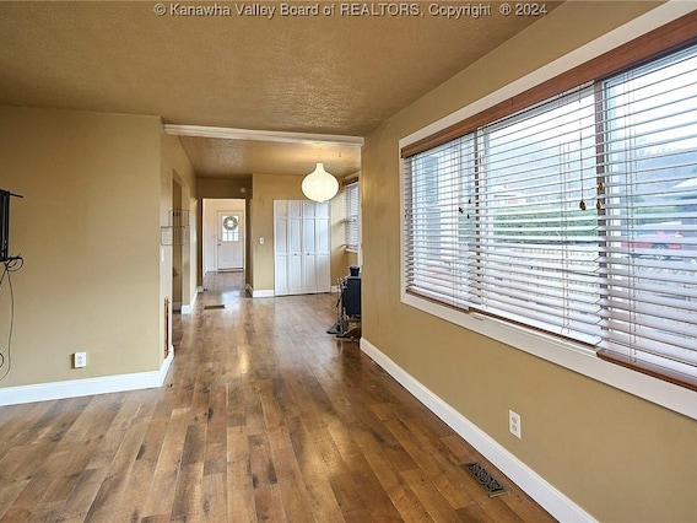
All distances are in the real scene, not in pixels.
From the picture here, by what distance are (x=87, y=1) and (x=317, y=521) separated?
8.17ft

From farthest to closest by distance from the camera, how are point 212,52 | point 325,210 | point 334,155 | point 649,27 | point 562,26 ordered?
1. point 325,210
2. point 334,155
3. point 212,52
4. point 562,26
5. point 649,27

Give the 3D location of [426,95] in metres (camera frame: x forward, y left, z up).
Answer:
(2.92, -0.57, 1.22)

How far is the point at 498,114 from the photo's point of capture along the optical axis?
2157 mm

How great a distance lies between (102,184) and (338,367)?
2621 millimetres

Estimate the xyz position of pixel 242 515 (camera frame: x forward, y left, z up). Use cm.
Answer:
(184, 49, -117)

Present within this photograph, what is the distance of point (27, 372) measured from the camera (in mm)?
3185

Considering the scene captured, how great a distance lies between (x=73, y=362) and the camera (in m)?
3.29

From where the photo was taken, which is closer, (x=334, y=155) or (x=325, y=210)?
(x=334, y=155)

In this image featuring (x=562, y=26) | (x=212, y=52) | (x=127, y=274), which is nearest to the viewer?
(x=562, y=26)

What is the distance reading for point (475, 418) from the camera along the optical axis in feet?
7.94

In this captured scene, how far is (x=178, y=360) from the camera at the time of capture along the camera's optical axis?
413 centimetres

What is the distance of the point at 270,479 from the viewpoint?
2112 mm

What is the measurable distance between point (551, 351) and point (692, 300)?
0.63 meters

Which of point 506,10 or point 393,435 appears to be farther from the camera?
point 393,435

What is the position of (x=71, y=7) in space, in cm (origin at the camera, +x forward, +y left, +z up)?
(176, 122, 112)

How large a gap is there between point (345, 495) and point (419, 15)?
2.33 meters

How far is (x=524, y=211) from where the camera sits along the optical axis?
203cm

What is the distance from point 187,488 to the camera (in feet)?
6.72

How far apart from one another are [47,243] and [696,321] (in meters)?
4.05

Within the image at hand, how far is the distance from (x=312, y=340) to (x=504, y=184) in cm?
329

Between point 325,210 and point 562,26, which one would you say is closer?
point 562,26

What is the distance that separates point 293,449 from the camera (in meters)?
2.39
